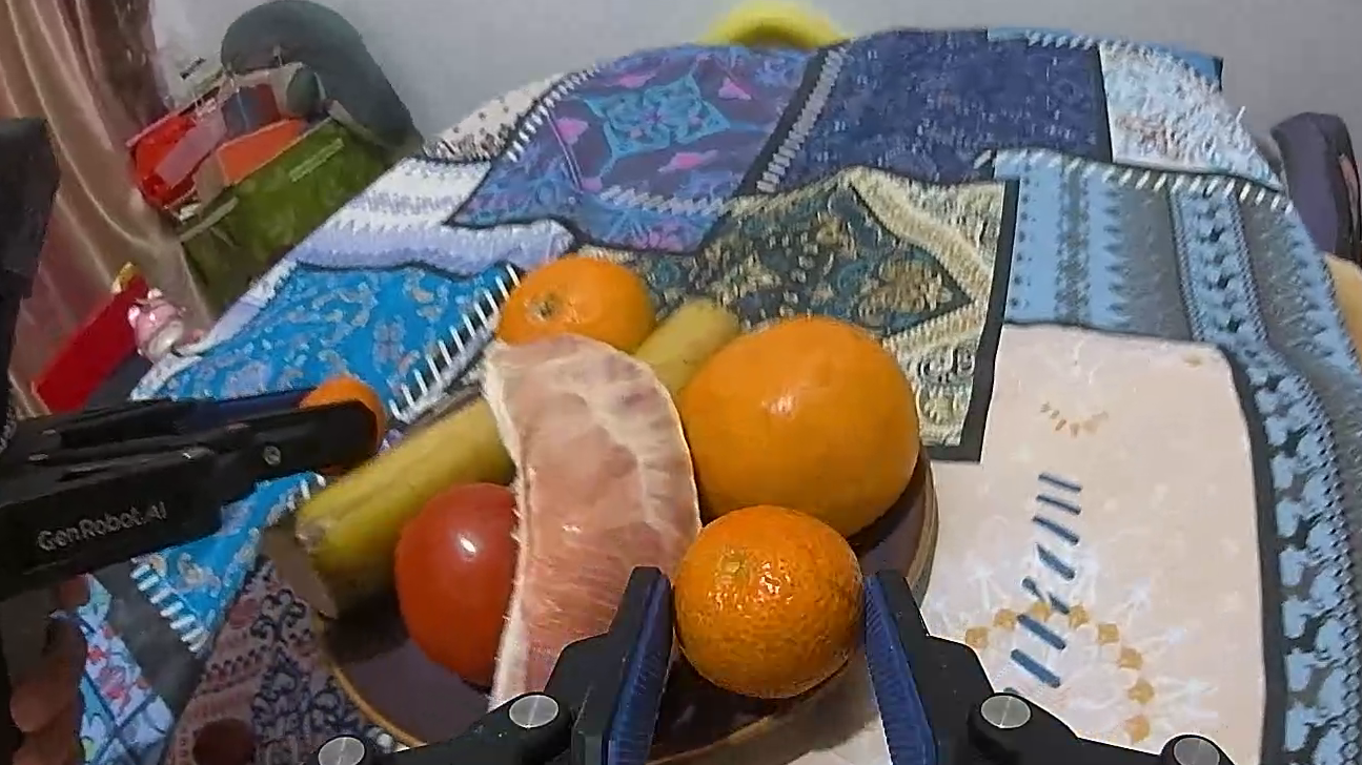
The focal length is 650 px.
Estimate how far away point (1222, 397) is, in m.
0.176
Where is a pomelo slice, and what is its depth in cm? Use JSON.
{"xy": [590, 431], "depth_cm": 14.7}
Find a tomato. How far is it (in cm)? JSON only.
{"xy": [455, 554], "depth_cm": 13.1}
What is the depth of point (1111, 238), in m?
0.266
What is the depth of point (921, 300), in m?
0.258
